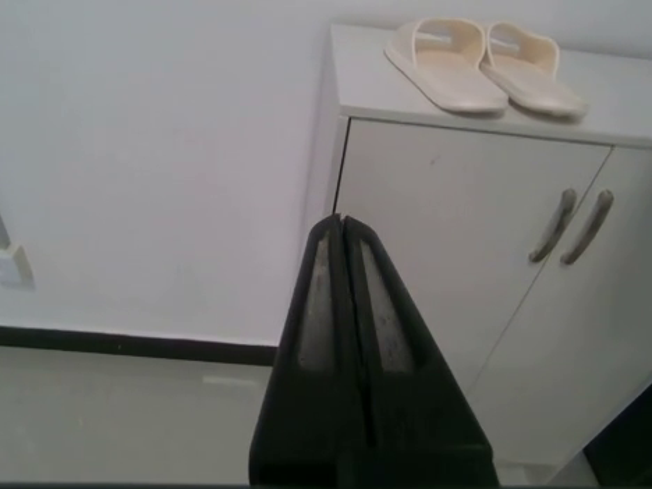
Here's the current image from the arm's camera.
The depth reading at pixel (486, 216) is 508 millimeters.
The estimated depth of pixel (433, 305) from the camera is 595 millimeters.
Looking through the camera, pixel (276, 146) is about 765 millimeters away.
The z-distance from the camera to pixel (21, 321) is 991 millimeters.
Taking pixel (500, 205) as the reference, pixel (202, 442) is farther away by 464 millimeters.
